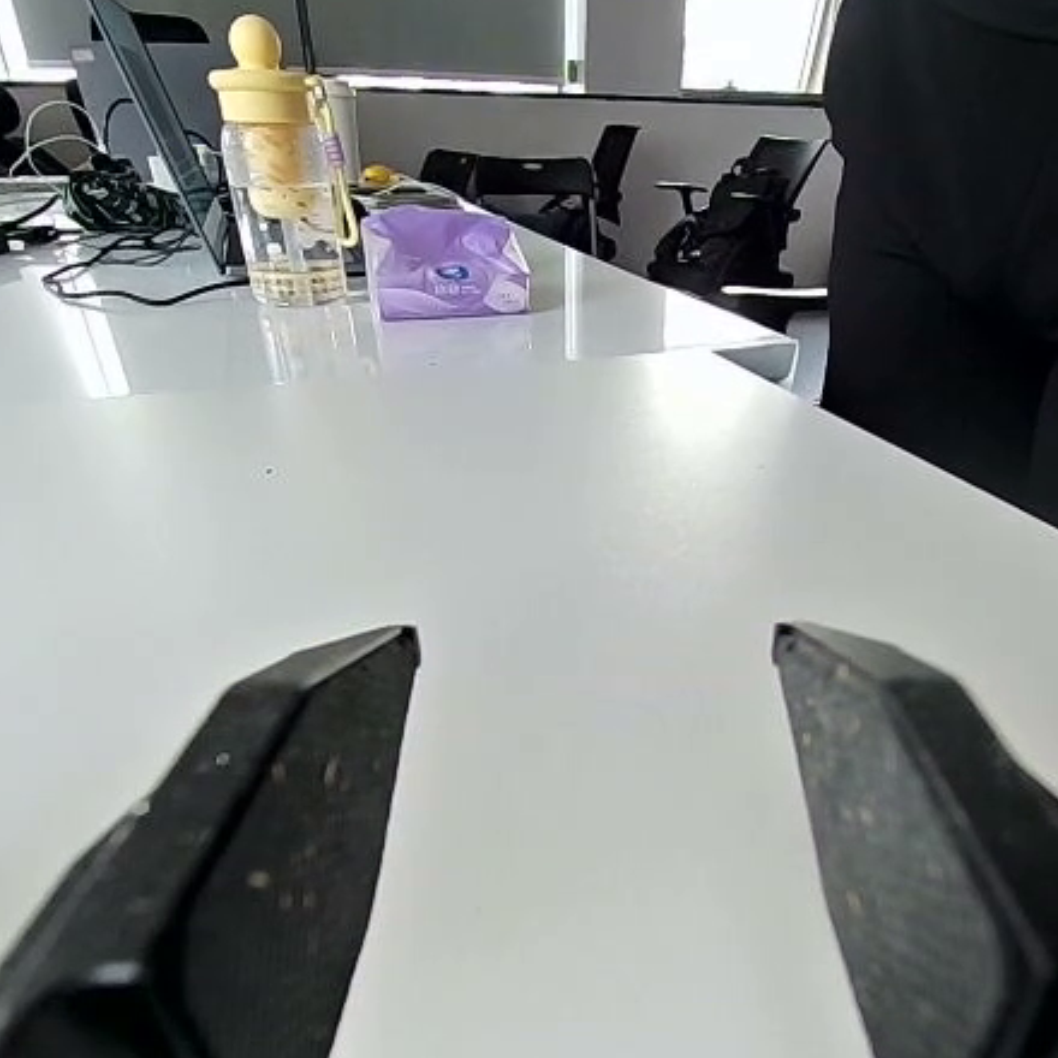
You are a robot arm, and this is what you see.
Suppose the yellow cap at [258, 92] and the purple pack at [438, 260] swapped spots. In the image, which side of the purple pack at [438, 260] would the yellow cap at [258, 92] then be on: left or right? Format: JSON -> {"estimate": "right"}
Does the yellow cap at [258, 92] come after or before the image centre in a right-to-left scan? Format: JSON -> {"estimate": "after"}
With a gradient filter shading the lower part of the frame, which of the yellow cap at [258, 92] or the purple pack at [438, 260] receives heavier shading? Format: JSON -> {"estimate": "the purple pack"}
